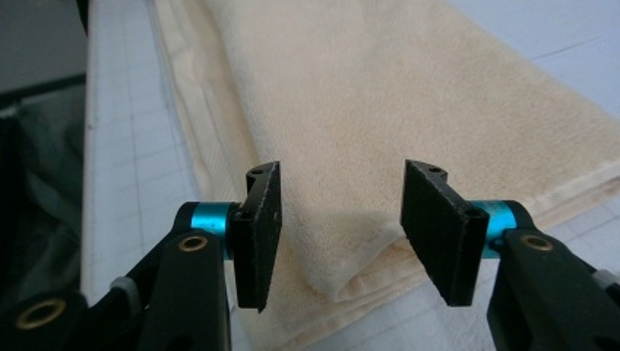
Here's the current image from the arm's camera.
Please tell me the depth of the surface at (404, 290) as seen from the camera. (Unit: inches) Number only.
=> 5.2
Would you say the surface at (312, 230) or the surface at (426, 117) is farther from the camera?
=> surface at (426, 117)
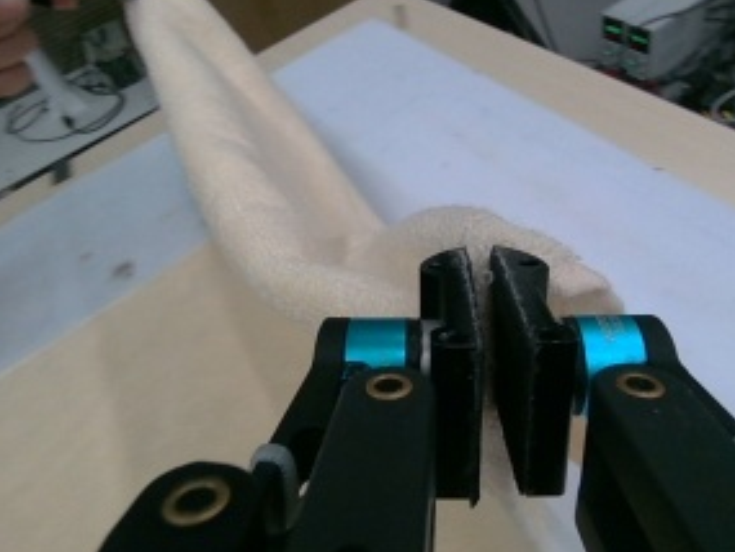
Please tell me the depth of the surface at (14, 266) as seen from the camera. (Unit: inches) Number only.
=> 20.2
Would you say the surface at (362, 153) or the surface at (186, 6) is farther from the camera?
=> surface at (362, 153)
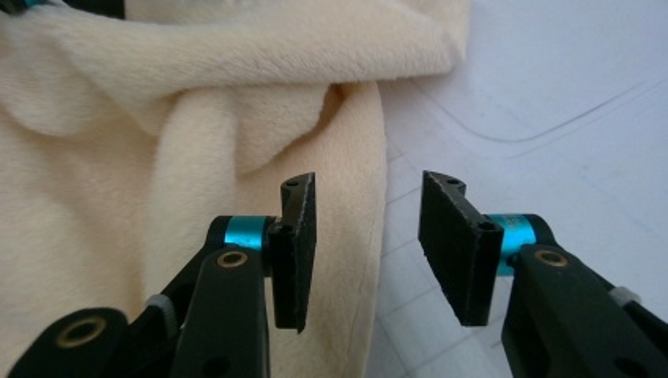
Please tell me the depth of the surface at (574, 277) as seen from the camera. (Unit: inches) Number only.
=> 2.3
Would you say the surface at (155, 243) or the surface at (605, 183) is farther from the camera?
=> surface at (605, 183)
